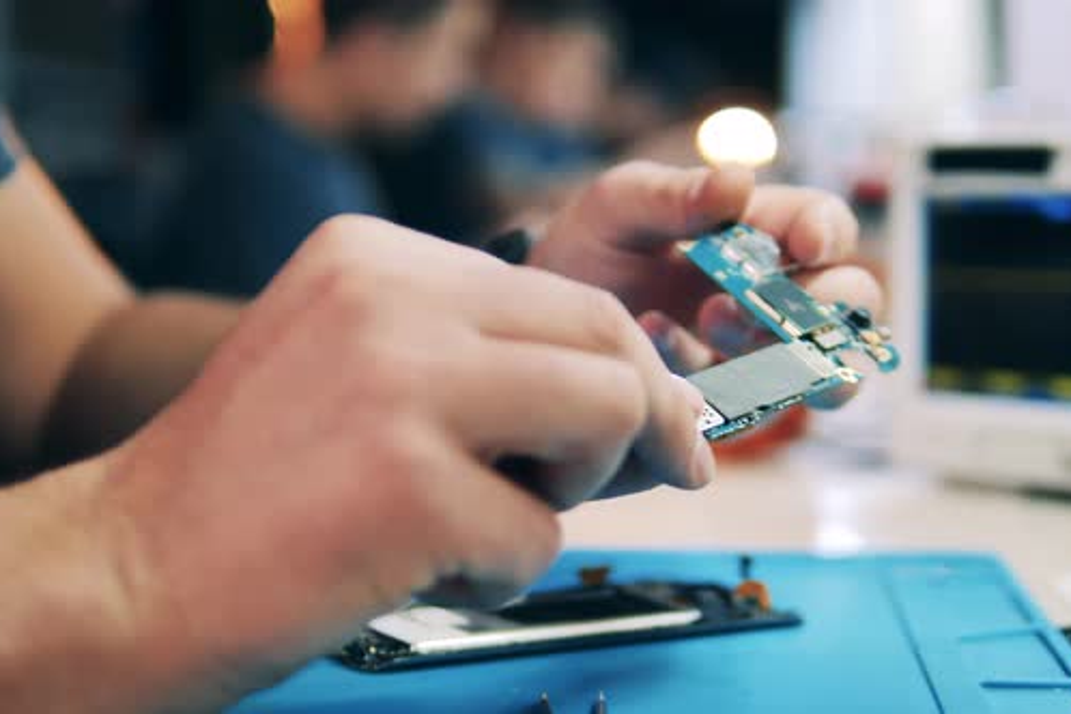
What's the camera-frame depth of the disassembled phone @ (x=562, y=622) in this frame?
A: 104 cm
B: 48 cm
B

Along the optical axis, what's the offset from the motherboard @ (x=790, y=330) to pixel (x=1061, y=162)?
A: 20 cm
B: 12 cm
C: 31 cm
A

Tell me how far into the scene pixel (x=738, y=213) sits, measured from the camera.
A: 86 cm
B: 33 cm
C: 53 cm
C

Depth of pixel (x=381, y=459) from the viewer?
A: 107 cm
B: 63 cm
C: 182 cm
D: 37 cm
D

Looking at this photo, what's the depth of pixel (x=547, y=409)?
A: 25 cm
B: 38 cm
B

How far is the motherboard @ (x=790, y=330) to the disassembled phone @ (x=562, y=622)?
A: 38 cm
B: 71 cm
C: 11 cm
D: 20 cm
C

